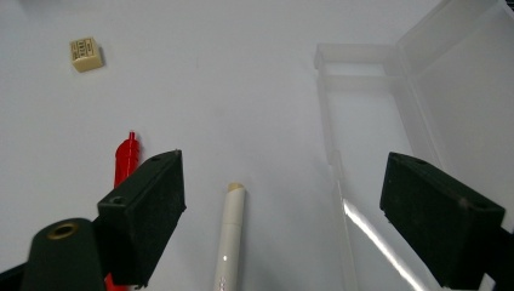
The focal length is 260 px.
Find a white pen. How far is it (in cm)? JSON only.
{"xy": [232, 237], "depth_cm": 15.8}
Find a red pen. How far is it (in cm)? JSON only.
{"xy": [124, 161], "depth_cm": 18.6}
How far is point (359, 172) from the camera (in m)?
0.193
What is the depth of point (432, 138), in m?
0.210
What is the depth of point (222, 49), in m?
0.267
